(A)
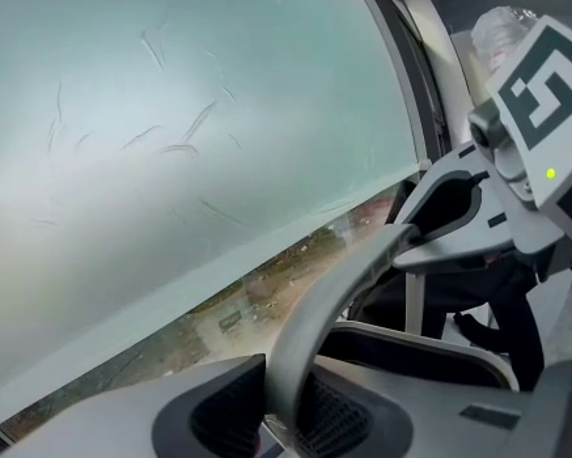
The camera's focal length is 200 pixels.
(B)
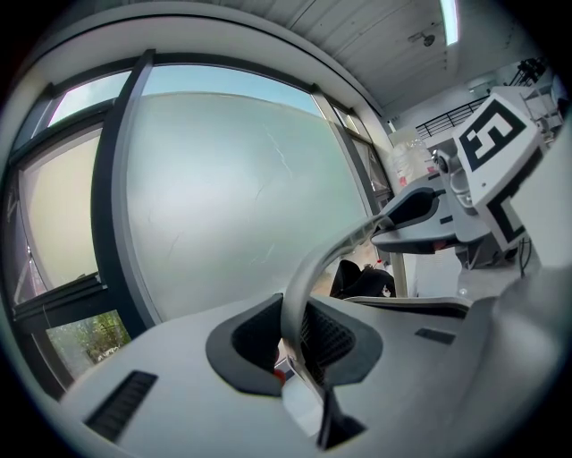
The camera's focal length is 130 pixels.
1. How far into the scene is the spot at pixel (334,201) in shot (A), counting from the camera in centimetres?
44.5 centimeters
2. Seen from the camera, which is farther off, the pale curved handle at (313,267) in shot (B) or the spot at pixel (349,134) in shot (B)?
the spot at pixel (349,134) in shot (B)
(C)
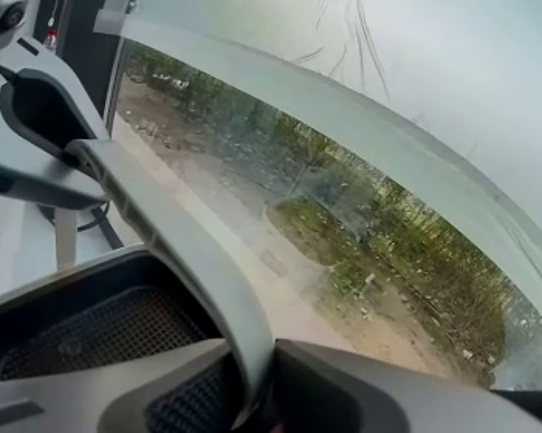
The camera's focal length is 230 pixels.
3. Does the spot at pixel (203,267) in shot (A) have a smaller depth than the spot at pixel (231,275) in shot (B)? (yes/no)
yes
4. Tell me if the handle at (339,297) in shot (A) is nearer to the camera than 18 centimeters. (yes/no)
yes
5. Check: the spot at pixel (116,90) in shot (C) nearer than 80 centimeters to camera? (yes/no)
yes
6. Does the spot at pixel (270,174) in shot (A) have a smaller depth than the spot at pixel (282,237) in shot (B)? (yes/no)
yes
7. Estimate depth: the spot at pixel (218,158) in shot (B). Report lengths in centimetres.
53.3 centimeters
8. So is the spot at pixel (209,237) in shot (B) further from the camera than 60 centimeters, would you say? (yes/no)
no
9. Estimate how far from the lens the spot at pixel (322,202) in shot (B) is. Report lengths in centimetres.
85.5 centimeters
